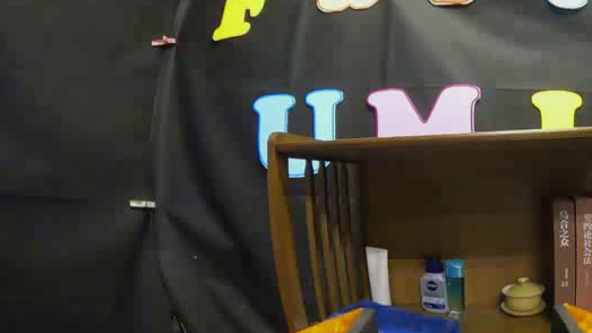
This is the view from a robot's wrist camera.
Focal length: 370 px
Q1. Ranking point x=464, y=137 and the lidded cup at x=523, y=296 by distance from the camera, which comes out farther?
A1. The lidded cup at x=523, y=296

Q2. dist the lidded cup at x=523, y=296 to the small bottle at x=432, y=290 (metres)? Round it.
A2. Approx. 0.19 m

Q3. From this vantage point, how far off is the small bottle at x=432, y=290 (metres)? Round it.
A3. Approx. 0.69 m

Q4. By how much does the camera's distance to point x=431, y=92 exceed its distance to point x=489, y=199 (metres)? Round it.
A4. Approx. 0.42 m

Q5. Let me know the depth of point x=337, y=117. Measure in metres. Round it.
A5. Approx. 1.21 m

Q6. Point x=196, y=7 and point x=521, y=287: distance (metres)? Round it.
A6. Approx. 1.71 m

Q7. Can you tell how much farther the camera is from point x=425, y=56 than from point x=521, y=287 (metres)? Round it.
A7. Approx. 0.54 m

